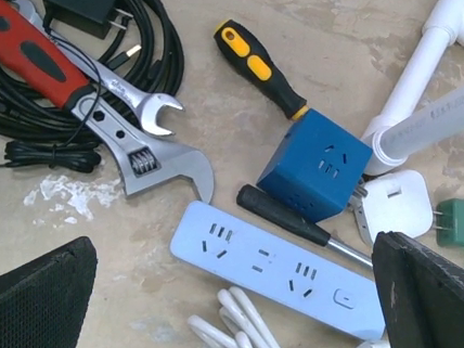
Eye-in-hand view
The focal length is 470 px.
Q: An arrow drawn on the photo from the blue cube socket at pixel (314, 169) to the light blue power strip at pixel (219, 243) points which way horizontally, right or left?
A: Left
Q: To nest the light blue power strip at pixel (219, 243) onto the white plug at pixel (391, 207), which horizontal direction must the light blue power strip at pixel (219, 243) move as the camera sees it: left or right?
A: Right
Q: Which vertical edge of the frame is the closest one to the white plug at pixel (391, 207), right or left?
A: Right
Q: Would tapping the blue cube socket at pixel (314, 169) from the left move it closer to the middle of the image?
A: No
Q: After mirroring the image left-to-right, which would appear higher, the blue cube socket at pixel (314, 169) or the light blue power strip at pixel (219, 243)?
A: The blue cube socket
